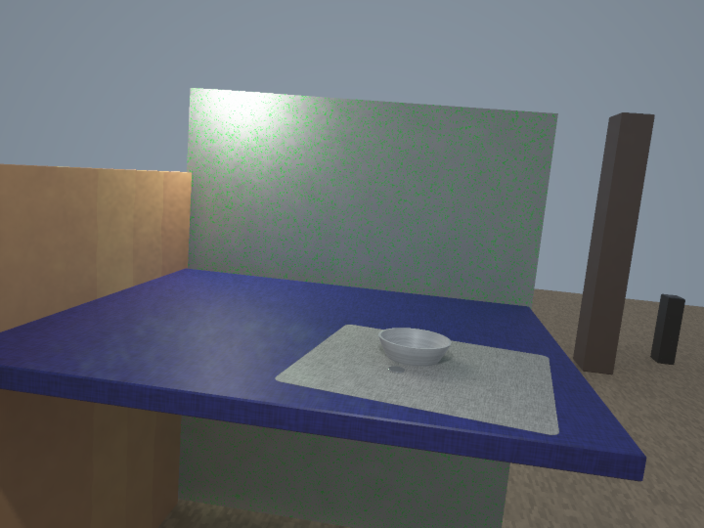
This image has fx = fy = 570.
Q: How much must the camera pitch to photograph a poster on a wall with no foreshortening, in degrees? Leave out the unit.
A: 9
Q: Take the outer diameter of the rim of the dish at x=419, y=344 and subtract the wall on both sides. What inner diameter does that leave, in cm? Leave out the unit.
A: 10
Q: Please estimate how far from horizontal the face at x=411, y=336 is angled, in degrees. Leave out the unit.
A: 64
